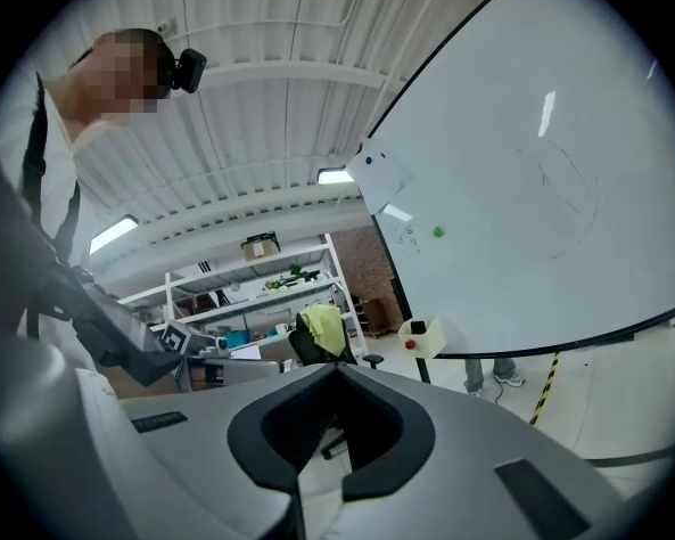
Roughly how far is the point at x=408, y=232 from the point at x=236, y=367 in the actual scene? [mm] About 587 mm
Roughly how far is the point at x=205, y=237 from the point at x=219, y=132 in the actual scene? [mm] About 1575 mm
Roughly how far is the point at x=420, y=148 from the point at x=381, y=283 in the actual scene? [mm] About 3566 mm
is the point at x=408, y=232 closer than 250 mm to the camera No
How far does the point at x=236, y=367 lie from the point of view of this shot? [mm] About 182 mm
